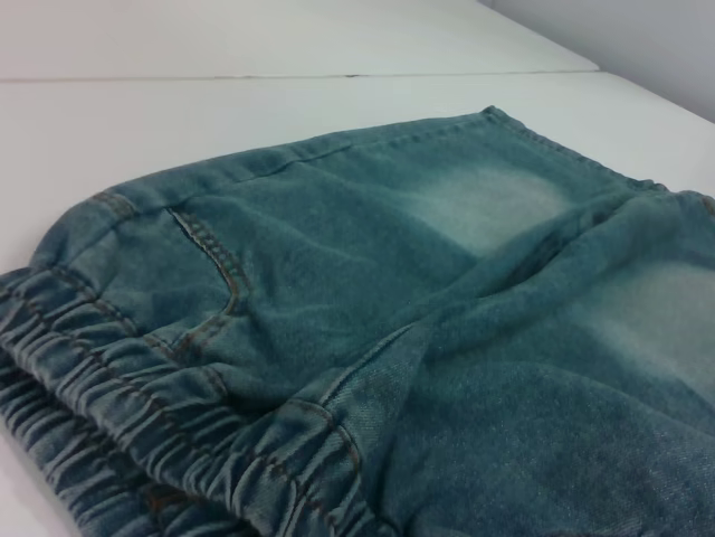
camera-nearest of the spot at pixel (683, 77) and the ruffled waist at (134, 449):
The ruffled waist at (134, 449).
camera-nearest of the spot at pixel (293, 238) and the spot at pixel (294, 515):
The spot at pixel (294, 515).
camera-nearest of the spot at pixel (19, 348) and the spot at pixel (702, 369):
The spot at pixel (19, 348).
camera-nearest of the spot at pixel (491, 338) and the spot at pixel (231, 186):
The spot at pixel (491, 338).
